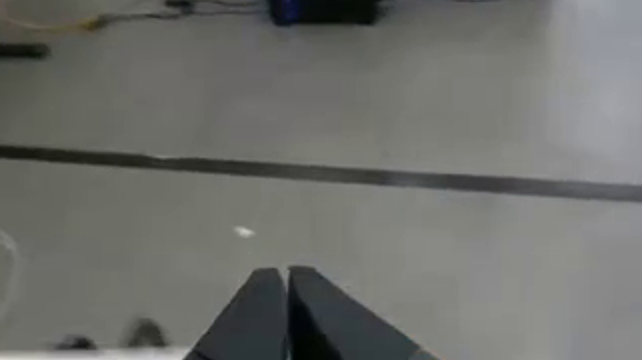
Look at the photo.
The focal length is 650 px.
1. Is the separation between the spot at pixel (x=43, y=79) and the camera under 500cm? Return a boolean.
True
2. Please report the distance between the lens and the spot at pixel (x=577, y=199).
186.1cm
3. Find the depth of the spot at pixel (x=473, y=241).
177.8cm
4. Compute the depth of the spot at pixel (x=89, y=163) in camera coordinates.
220.0cm
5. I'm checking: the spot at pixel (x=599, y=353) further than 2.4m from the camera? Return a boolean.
False
